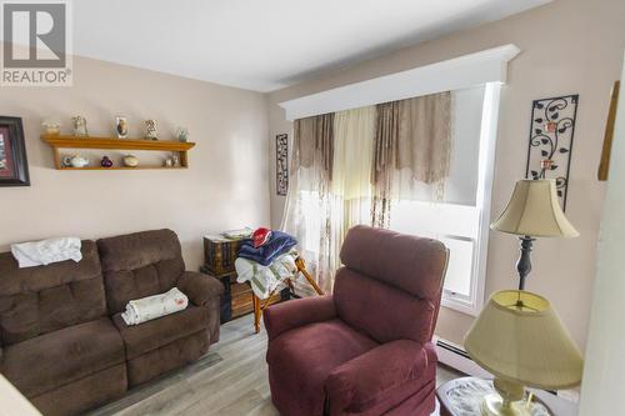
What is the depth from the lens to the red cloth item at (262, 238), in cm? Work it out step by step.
Edge pixels: (260, 227), (260, 246)
Actual span across the line of sight ≈ 19.0 cm
Span in the image = 246 - 227 = 19 px
Focal length ≈ 290 px
Distance = focal length * actual span / span in the image = 290 * 19.0 / 19 = 290.0 cm
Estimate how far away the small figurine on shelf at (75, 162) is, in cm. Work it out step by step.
Edge pixels: (62, 160), (88, 162)
Actual span across the line of sight ≈ 21.7 cm
Span in the image = sqrt((88 - 62)^2 + (162 - 160)^2) = 26 px
Distance = focal length * actual span / span in the image = 290 * 21.7 / 26 = 242.0 cm
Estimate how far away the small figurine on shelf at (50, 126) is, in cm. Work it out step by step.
Edge pixels: (41, 126), (60, 126)
Actual span across the line of sight ≈ 14.4 cm
Span in the image = 60 - 41 = 19 px
Distance = focal length * actual span / span in the image = 290 * 14.4 / 19 = 219.8 cm
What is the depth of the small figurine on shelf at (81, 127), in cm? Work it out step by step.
Edge pixels: (79, 115), (81, 136)
Actual span across the line of sight ≈ 17.7 cm
Span in the image = sqrt((81 - 79)^2 + (136 - 115)^2) = 21 px
Distance = focal length * actual span / span in the image = 290 * 17.7 / 21 = 244.4 cm
